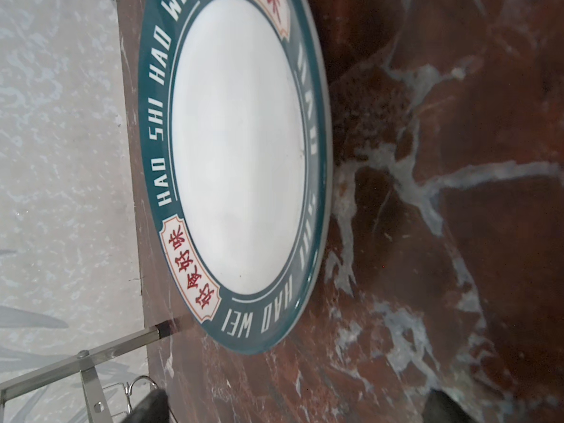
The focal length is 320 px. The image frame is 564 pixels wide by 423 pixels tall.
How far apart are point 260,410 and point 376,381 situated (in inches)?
4.54

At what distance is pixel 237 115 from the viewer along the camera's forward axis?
17.4 centimetres

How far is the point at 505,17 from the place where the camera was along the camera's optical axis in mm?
78

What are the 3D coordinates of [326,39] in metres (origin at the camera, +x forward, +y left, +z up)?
(0.126, -0.017, 0.062)

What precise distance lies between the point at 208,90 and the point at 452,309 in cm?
16.8

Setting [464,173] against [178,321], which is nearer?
[464,173]

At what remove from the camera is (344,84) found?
0.121 metres

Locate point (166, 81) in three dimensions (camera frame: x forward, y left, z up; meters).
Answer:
(0.226, 0.078, 0.083)

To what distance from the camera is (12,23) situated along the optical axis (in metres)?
0.329

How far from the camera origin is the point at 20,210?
374 millimetres

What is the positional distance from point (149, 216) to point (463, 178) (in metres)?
0.325

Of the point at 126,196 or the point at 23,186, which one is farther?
the point at 126,196

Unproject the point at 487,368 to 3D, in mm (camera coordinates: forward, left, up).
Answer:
(91, -60, -43)

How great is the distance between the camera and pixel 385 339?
12.0 centimetres

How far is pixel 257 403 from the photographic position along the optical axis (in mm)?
212

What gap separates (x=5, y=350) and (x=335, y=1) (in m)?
0.515

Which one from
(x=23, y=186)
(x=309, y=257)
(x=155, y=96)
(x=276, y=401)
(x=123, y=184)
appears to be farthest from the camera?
(x=123, y=184)

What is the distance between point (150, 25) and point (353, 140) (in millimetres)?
166

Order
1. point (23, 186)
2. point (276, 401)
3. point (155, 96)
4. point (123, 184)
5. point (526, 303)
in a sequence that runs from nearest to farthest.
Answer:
1. point (526, 303)
2. point (276, 401)
3. point (155, 96)
4. point (23, 186)
5. point (123, 184)

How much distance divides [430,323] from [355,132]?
6.8 centimetres

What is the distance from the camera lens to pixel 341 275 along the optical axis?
13.5cm

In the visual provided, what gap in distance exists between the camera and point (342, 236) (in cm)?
13.1

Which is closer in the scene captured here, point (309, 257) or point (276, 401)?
point (309, 257)
